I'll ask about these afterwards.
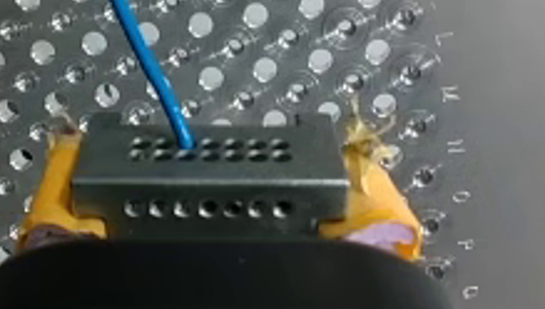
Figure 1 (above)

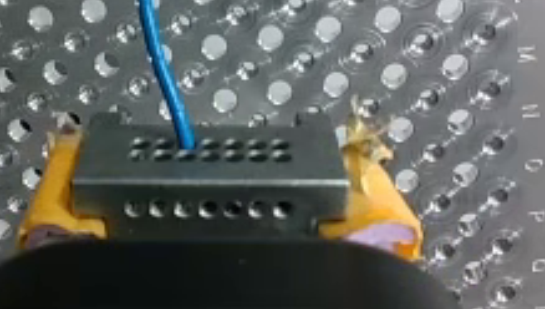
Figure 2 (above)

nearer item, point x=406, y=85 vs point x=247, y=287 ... point x=247, y=287
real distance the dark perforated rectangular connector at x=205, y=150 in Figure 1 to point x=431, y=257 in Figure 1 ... 0.19 metres
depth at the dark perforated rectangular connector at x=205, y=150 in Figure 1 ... 0.13 metres
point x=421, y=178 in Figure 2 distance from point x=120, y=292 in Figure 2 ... 0.21 metres
